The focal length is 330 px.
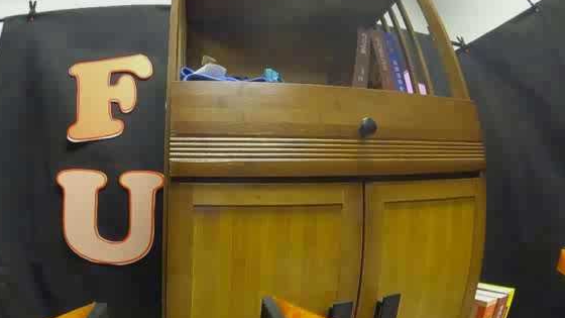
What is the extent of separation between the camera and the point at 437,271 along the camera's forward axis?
1.669 feet

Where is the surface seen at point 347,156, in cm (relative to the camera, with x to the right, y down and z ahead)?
(9.7, -0.3, 46.8)

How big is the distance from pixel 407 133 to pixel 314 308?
332mm

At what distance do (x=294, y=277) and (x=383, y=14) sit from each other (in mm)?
850

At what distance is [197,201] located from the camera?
40.3 cm

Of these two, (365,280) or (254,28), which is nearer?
(365,280)

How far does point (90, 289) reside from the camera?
76.0 centimetres

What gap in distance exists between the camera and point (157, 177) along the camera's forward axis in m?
0.850

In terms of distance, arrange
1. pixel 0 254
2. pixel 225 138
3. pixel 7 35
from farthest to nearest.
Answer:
pixel 7 35 > pixel 0 254 > pixel 225 138

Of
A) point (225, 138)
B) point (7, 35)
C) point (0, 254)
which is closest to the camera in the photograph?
point (225, 138)

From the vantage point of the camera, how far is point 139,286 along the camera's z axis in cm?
80.7

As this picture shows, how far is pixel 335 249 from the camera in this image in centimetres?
45.1

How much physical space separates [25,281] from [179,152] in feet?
2.575

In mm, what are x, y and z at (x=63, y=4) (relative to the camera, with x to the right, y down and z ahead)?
(-802, -715, 913)

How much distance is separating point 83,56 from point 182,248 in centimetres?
87.3

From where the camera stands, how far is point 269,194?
1.416 feet

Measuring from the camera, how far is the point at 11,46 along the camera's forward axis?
0.773m

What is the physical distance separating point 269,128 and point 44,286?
88.3 cm

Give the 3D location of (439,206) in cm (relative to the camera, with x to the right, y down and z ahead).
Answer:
(28.4, 9.0, 51.9)

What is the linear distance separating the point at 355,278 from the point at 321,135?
0.801 ft

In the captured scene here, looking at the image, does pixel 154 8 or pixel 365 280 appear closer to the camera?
pixel 365 280

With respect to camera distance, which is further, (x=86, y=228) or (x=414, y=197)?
(x=86, y=228)

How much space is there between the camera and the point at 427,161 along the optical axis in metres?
0.506
